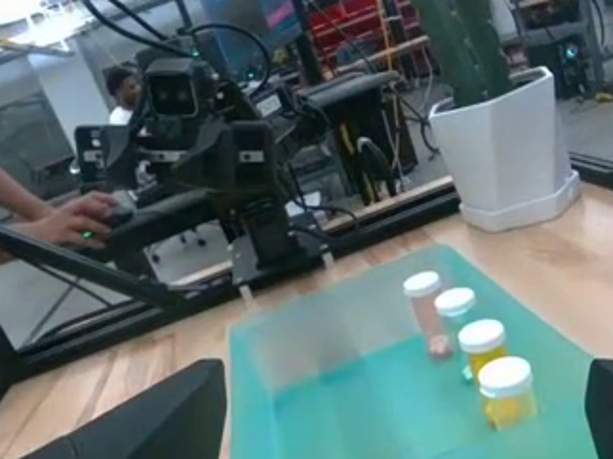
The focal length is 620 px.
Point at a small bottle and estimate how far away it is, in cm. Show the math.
Location: (507, 376)
Endpoints: (483, 396), (531, 388)
Size in the image = √((531 − 483)² + (396 − 388)²) = 49 px
Physical size ≈ 2.4 cm
Distance = focal length × physical size / size in the image = 620 × 2.4 / 49 = 30.4 cm
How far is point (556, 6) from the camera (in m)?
4.359
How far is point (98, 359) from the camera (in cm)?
74.4
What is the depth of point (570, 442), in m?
0.281
